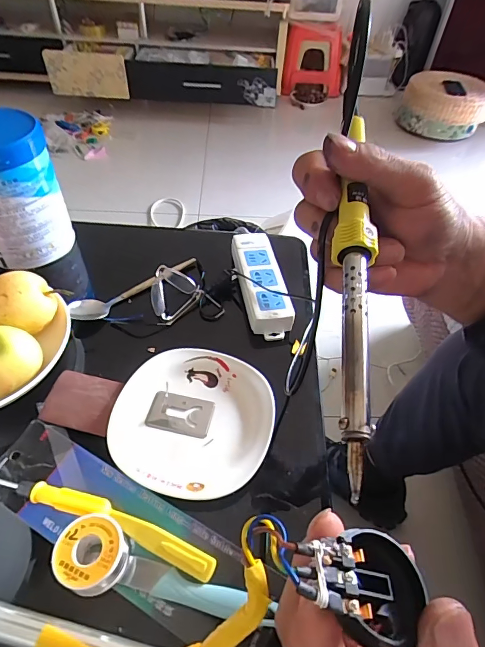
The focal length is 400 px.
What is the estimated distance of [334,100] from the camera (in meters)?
2.133

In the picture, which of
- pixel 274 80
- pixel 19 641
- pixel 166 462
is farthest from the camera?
pixel 274 80

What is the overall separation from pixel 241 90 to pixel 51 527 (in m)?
1.852

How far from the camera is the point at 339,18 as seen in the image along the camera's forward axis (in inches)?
83.30

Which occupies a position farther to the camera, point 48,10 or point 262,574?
point 48,10

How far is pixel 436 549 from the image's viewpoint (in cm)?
79.4

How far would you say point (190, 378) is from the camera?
45.7 cm

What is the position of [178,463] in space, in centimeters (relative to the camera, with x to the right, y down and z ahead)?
(-6.2, 13.5, 38.7)

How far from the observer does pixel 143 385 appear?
1.462 ft

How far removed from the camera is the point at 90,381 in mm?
437

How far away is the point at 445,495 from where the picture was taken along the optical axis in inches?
32.31

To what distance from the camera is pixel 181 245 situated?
651 millimetres

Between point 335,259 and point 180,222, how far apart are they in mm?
1232

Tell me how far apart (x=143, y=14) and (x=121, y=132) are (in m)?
0.431

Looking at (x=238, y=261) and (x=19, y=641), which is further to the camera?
(x=238, y=261)

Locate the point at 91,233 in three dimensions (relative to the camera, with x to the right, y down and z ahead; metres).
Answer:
(-0.234, -0.139, 0.618)

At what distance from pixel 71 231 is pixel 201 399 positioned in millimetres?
351

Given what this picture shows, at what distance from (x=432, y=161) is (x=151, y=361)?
2044mm

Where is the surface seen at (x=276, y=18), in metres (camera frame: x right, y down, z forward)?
(0.164, -1.453, 1.904)

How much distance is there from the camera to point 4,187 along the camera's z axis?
18.53 inches

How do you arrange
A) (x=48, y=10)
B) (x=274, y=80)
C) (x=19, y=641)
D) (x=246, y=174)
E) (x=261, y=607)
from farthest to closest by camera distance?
(x=246, y=174), (x=274, y=80), (x=48, y=10), (x=19, y=641), (x=261, y=607)

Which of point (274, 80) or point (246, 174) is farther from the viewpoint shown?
point (246, 174)

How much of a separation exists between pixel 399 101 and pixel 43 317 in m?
2.372
